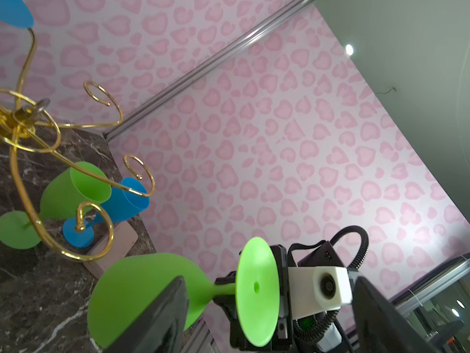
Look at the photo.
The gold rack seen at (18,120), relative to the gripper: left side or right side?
left
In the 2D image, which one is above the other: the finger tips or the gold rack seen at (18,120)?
the gold rack seen at (18,120)
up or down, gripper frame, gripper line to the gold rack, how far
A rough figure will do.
up 3 centimetres
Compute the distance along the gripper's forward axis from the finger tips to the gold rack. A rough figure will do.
12 centimetres
